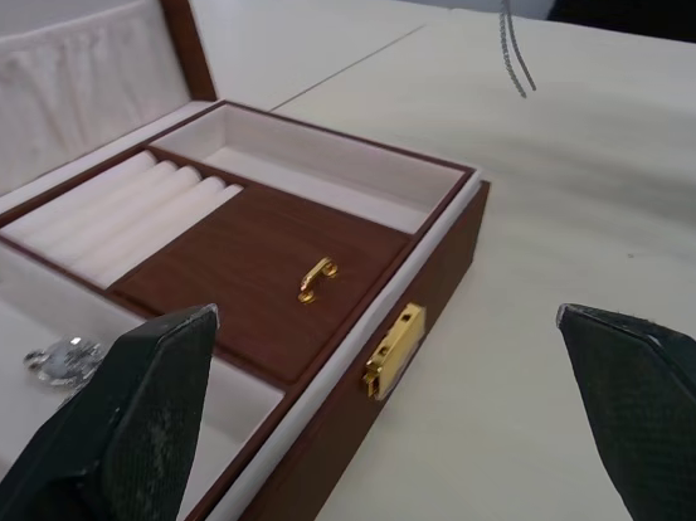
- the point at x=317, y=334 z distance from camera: 6 inches
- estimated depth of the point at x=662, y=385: 3 inches
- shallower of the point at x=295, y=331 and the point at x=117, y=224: The point at x=295, y=331
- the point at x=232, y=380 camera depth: 6 inches
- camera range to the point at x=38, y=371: 6 inches
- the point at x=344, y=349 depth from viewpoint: 6 inches
